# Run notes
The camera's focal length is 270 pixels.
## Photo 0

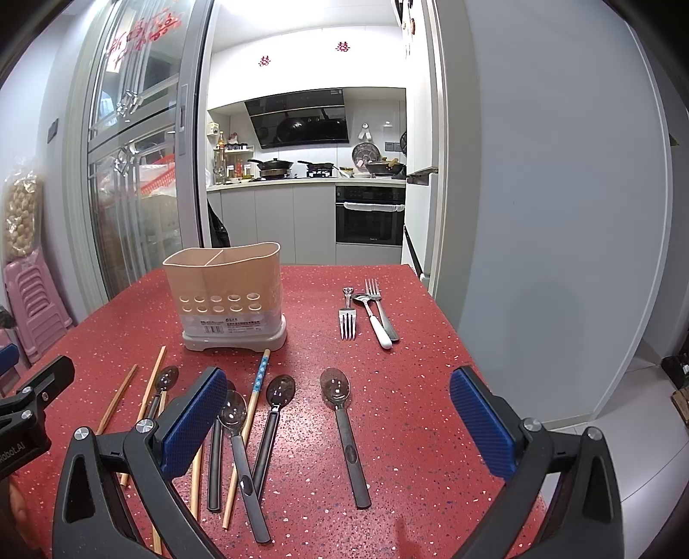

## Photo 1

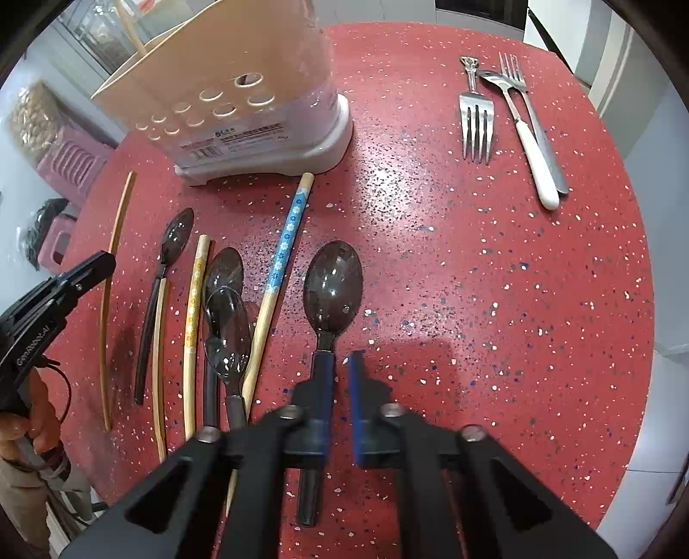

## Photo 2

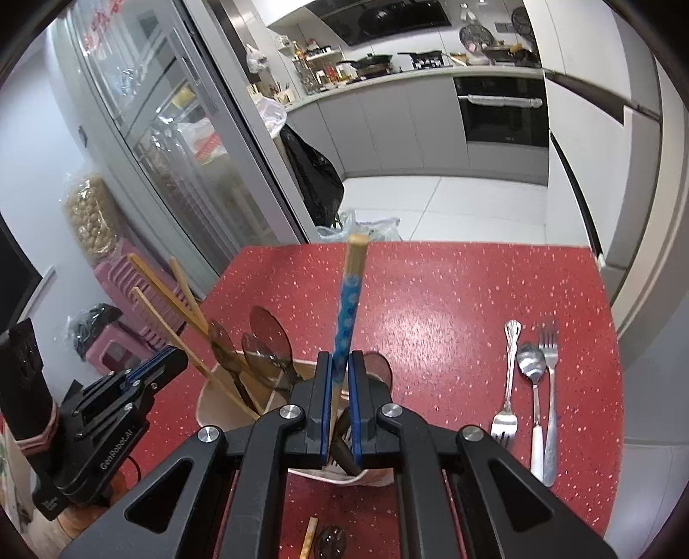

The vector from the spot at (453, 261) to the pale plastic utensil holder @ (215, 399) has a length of 360 mm.
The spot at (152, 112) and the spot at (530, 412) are 929 mm apart.
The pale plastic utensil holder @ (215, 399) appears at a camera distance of 202 mm.
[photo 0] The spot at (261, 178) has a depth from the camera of 2132 mm.
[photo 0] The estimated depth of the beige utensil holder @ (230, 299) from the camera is 304 mm.
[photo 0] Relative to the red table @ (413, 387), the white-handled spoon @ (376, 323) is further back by 113 mm.
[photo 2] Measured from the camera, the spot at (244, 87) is 357 mm away.
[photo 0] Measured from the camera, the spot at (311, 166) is 2035 mm away.
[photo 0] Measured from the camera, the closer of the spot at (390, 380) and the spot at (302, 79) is the spot at (390, 380).
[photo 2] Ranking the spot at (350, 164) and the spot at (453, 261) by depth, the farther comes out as the spot at (350, 164).
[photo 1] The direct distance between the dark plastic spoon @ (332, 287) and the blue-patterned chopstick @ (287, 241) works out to 39 mm.
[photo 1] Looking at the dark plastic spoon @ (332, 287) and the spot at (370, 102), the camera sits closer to the dark plastic spoon @ (332, 287).
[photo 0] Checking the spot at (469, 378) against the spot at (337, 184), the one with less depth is the spot at (469, 378).
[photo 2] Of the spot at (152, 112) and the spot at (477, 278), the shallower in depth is the spot at (477, 278).
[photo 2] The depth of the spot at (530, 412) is 195 mm.
